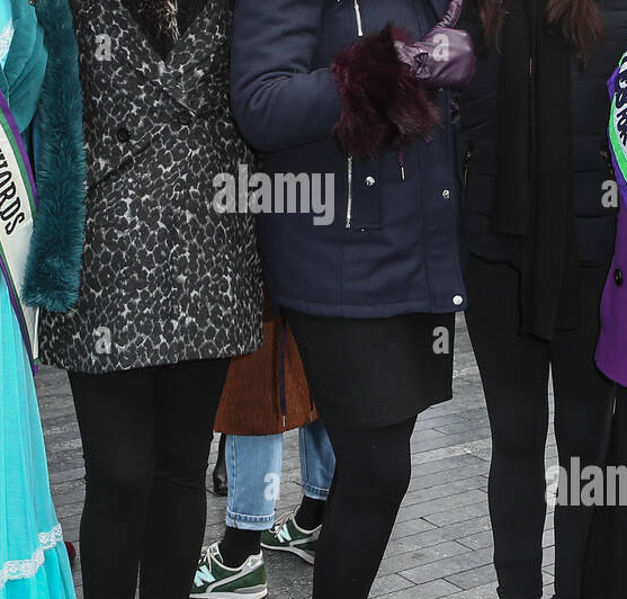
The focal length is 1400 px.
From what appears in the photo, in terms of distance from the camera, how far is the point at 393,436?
9.46 feet

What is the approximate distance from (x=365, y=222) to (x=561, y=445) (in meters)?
0.72

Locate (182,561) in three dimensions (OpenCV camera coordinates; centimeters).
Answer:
(-28, 56, 301)

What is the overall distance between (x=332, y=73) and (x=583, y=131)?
0.62m

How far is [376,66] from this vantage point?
2.58m

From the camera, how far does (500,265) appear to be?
2986mm

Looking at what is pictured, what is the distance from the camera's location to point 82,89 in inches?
109

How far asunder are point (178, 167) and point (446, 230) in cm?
56

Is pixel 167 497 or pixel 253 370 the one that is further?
pixel 253 370

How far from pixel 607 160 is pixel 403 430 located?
712 mm

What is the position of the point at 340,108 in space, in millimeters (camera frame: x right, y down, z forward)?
(50, -356, 2604)

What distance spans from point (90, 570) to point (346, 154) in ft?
3.32

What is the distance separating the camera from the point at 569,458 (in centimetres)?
307

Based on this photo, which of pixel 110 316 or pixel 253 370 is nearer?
pixel 110 316

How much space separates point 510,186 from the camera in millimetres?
2920

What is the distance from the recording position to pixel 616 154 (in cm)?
282

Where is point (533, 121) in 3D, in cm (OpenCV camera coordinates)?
(46, -37, 291)

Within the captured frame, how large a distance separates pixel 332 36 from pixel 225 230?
44cm

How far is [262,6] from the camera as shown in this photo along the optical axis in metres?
2.69

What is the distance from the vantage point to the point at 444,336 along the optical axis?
296 centimetres
